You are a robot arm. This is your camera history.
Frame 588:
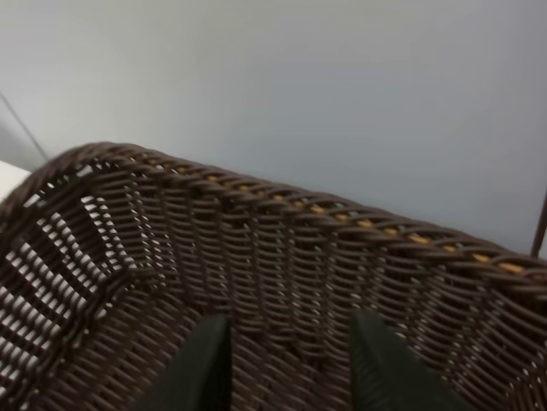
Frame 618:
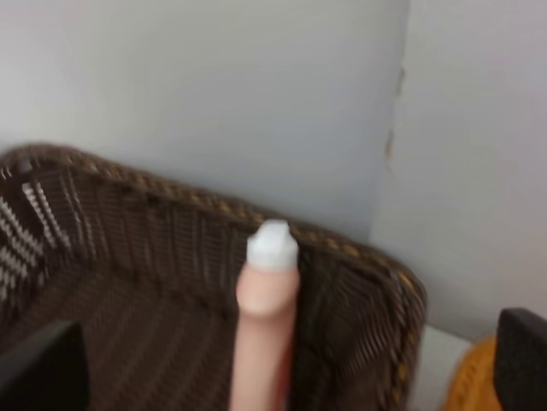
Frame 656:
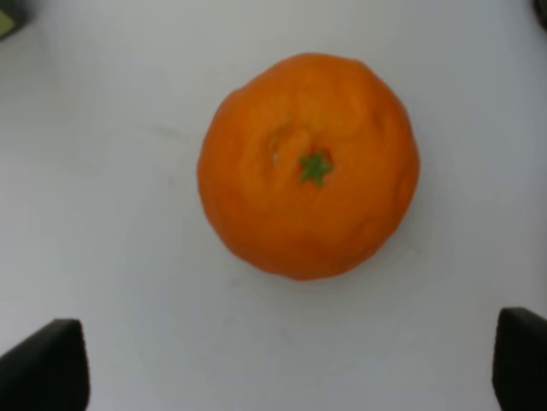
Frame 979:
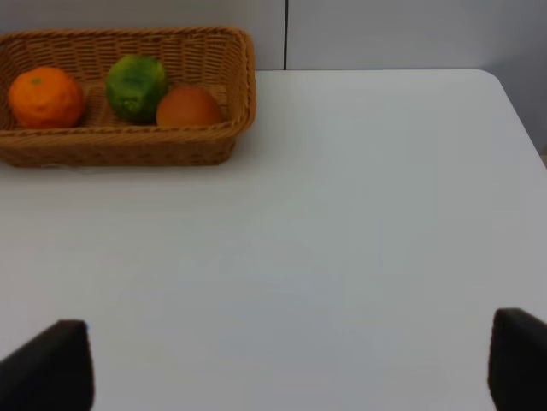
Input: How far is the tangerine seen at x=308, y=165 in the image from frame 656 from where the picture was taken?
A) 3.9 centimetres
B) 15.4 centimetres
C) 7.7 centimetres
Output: B)
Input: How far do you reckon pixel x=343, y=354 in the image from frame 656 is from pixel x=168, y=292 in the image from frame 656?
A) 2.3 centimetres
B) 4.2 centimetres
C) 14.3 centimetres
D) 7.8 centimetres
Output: D)
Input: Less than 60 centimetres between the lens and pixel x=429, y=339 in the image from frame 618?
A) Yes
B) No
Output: A)
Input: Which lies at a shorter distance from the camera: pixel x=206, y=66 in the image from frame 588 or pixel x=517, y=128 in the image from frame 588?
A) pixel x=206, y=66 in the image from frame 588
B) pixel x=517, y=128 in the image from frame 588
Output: B)
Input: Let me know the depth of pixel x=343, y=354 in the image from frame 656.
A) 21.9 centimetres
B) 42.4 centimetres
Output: A)
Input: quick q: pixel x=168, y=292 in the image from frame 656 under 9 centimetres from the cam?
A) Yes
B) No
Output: B)
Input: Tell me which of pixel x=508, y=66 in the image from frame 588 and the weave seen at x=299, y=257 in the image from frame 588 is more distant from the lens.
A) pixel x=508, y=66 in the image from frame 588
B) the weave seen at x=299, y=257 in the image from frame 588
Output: B)
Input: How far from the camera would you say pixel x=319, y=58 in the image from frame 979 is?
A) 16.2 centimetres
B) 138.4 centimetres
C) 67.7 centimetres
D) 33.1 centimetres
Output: C)
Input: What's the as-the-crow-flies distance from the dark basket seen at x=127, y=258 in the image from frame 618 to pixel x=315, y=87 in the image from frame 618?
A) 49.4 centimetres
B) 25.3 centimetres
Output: B)
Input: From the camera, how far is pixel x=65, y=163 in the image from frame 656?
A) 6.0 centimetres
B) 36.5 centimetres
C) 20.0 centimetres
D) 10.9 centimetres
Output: C)
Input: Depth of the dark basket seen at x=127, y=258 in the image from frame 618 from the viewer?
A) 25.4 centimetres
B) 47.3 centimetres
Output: B)
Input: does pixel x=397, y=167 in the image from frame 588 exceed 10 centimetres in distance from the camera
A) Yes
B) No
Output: A)
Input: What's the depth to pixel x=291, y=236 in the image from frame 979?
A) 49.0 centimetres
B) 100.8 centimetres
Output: A)
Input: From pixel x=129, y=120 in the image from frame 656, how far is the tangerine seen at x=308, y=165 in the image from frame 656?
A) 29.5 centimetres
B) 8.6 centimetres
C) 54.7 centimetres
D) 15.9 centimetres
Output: B)
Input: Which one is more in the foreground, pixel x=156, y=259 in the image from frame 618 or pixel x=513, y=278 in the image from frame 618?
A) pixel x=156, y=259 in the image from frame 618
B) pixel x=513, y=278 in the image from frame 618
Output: B)
